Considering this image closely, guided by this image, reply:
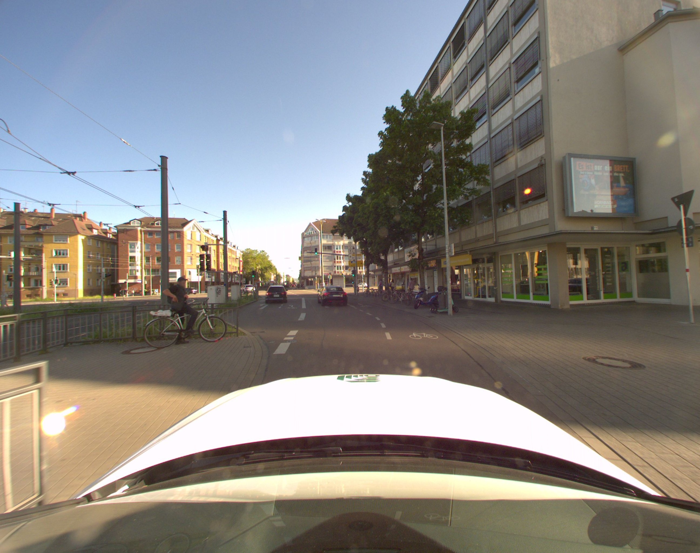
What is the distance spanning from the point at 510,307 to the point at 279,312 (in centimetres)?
1196

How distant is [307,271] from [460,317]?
7090 cm

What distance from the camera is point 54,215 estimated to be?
6727cm

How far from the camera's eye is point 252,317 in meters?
12.4

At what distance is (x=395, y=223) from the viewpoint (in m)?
14.4

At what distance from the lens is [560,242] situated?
39.3 ft

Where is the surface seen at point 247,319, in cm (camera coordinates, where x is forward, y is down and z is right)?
(1158, 196, -477)

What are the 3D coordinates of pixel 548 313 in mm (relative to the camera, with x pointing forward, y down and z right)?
(10532, 1543, 7779)

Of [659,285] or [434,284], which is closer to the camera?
[659,285]

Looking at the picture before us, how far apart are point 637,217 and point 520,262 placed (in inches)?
206

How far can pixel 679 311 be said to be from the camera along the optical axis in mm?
9818

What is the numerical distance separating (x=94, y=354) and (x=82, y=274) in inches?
3191

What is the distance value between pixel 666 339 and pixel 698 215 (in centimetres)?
950

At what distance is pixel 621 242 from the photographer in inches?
505

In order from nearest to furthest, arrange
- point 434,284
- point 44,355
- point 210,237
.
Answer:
point 44,355, point 434,284, point 210,237

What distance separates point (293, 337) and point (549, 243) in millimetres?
12277

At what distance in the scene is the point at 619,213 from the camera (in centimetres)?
1211

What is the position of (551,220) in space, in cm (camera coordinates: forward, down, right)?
(1221, -250, 918)

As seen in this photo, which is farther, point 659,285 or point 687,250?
point 659,285

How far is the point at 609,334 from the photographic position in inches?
267

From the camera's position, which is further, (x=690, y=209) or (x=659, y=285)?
(x=659, y=285)

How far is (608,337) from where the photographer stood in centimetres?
655

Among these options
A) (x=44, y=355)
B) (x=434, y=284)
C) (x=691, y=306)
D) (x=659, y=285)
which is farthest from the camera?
(x=434, y=284)
